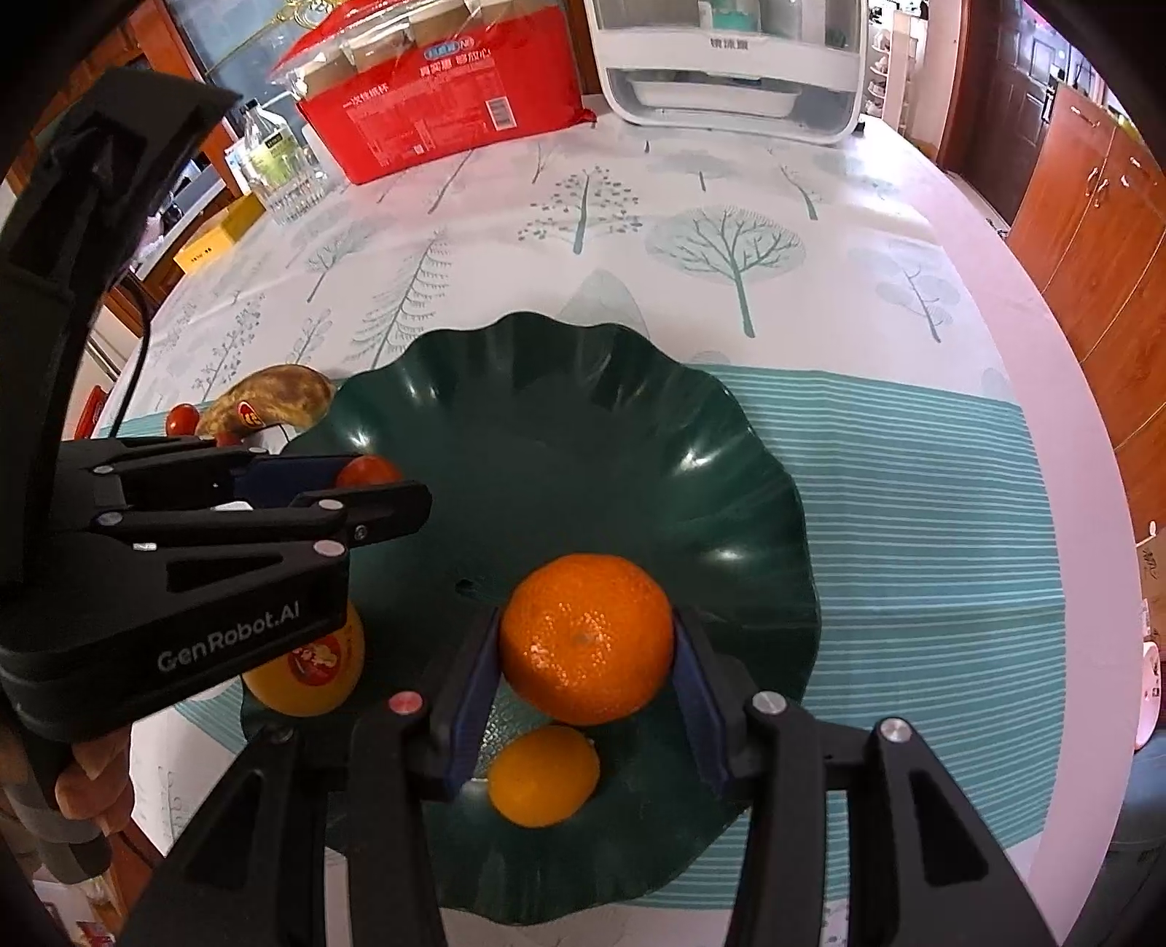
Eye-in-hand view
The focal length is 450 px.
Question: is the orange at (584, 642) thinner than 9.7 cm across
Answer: yes

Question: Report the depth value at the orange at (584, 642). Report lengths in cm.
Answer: 9.9 cm

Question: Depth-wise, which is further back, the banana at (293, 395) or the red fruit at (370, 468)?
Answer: the banana

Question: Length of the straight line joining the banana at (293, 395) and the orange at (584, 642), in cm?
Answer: 21.0 cm

